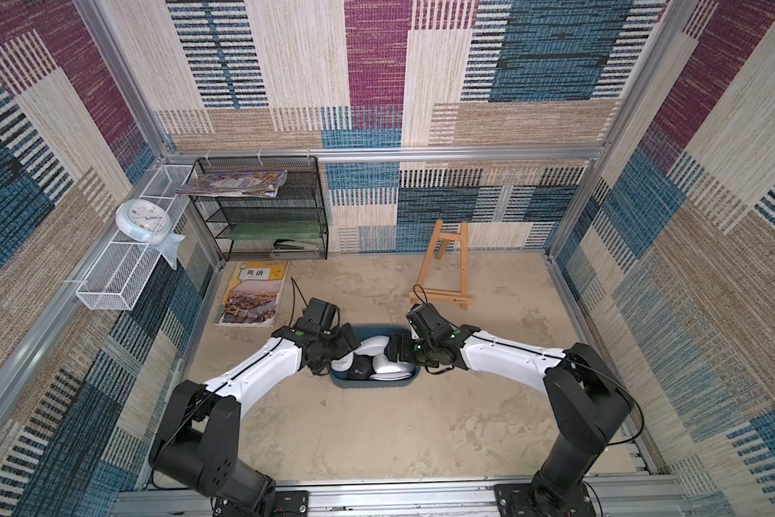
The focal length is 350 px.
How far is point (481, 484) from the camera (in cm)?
79.5
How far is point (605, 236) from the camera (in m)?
0.989
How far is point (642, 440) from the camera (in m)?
0.879
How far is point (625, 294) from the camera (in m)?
0.920
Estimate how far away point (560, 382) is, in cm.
47.6
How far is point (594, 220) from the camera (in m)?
1.038
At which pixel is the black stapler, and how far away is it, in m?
(281, 243), 1.117 m
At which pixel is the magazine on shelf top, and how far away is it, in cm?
(225, 184), 88.4 cm
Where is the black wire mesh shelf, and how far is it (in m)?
(280, 226), 1.132 m
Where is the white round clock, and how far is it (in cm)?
(147, 221), 76.4 cm
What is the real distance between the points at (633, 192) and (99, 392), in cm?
131.2
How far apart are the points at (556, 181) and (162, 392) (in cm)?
127.3
